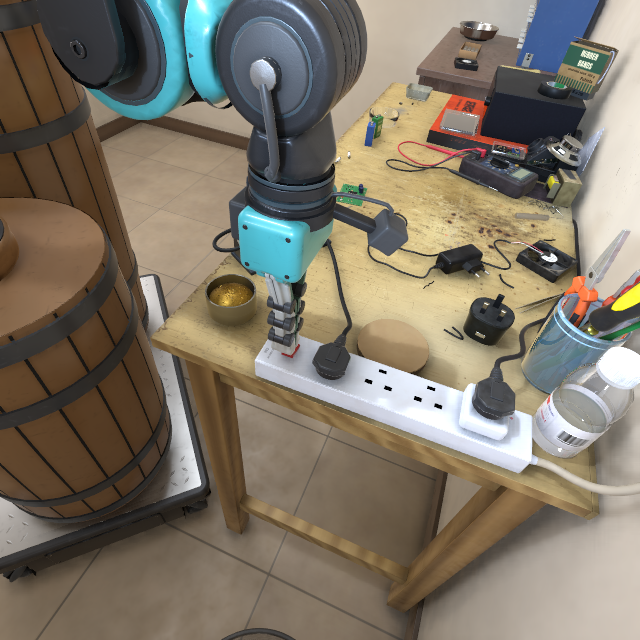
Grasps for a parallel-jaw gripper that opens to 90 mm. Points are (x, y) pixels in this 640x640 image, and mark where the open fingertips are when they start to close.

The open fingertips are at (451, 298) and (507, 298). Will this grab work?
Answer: No

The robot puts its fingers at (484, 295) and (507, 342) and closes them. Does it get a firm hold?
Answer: Yes

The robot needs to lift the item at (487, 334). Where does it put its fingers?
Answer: [[462, 304], [518, 330]]

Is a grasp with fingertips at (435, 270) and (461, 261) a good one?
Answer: No

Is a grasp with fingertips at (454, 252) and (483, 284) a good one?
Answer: Yes

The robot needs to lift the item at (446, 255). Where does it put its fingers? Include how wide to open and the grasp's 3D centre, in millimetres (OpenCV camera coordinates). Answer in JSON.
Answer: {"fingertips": [[429, 256], [454, 280]], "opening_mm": 63, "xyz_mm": [188, -80, 636]}

